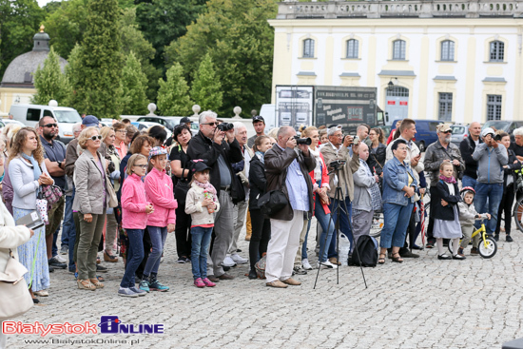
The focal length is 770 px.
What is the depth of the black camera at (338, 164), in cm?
1021.9
